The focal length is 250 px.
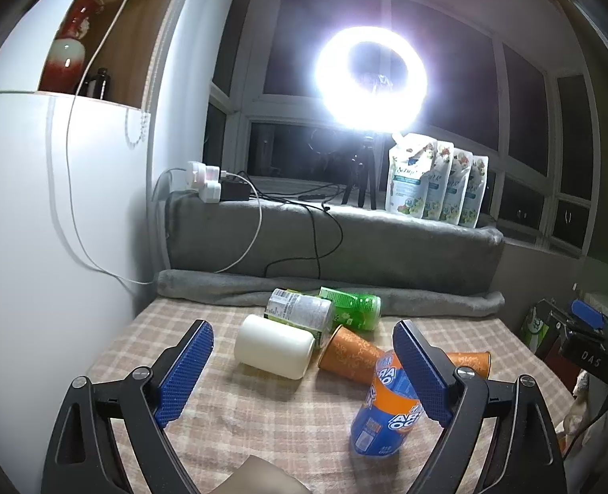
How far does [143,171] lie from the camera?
0.42 metres

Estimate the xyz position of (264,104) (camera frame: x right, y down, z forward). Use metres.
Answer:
(-0.191, -0.692, 1.038)

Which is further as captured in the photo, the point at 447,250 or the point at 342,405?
the point at 447,250

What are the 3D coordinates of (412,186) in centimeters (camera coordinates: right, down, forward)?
(27.1, -15.2, 56.0)

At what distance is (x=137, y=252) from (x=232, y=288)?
0.749ft

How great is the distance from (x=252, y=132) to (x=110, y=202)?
937 mm

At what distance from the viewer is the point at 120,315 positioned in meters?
0.37

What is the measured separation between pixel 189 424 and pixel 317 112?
1.23m

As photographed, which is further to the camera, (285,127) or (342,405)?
(285,127)

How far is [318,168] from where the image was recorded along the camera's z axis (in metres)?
1.20

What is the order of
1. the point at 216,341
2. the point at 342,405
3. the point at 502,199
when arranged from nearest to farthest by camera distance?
the point at 342,405 → the point at 216,341 → the point at 502,199

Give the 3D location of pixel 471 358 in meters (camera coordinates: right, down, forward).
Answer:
(0.237, 0.156, 0.262)

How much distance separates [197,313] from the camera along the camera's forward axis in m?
0.42

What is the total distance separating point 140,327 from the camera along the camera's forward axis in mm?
343

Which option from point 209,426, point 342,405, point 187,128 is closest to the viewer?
point 209,426

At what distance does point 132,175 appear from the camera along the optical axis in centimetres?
38.4

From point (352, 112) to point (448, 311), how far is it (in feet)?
1.65

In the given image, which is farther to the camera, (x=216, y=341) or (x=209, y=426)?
(x=216, y=341)

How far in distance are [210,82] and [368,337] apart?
84.9 centimetres

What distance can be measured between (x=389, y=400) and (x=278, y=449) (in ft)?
0.45

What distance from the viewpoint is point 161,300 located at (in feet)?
1.42

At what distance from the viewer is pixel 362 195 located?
54.6 cm

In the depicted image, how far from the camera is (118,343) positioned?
0.29 m
